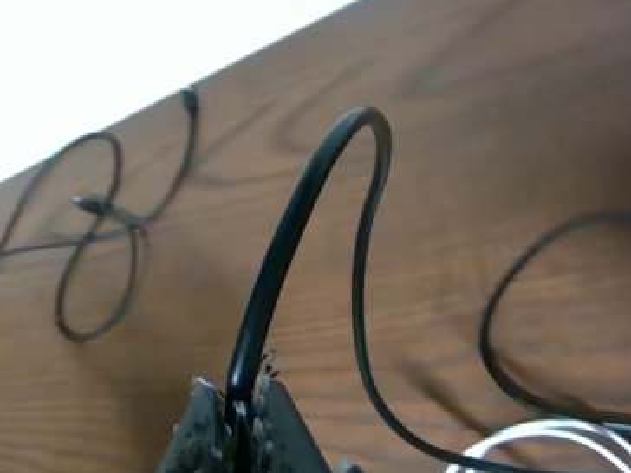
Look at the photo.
Determine whether point (x=578, y=335) is located at a distance greater than 130 millimeters from the camera.
1: No
2: Yes
2: Yes
From the camera, how far is point (x=356, y=38)?
1: 452 millimeters
2: 650 millimeters
3: 936 millimeters
4: 1346 millimeters
1: 452 millimeters
Does the gap between the lens and point (x=515, y=279) exceed 100 millimeters?
1: No
2: Yes
2: Yes
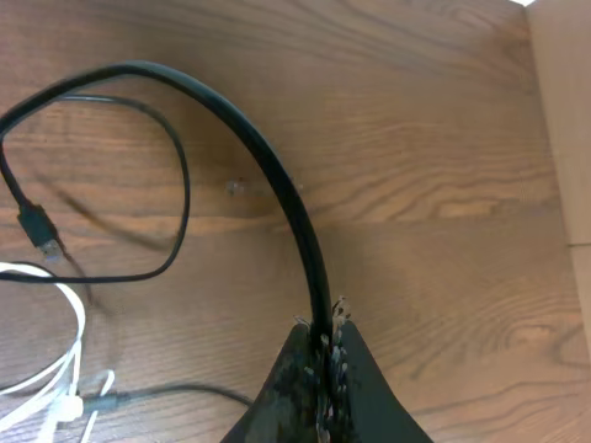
Determine whether point (x=329, y=92) is located at a distance greater than 300 millimeters from the camera.
1: No
2: Yes
2: Yes
From the camera, how far is point (x=32, y=86)?
1: 330 millimeters
2: 544 millimeters
1: 330 millimeters
Does the gap between the lens and point (x=517, y=75) exceed 990 millimeters?
1: Yes
2: No
2: No
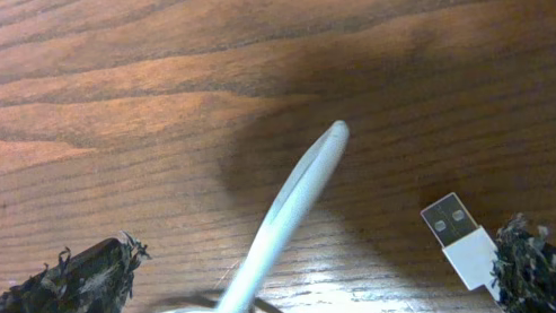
Determine whether point (x=397, y=244) is located at a distance greater than 60 millimeters from the camera.
1: No
2: Yes
2: Yes
From the camera, how far is point (x=549, y=53)?
1: 99 millimeters
2: 158 millimeters
1: 99 millimeters
Does the gap between the lens and point (x=219, y=199) exceed 110 millimeters?
1: No
2: Yes
2: Yes
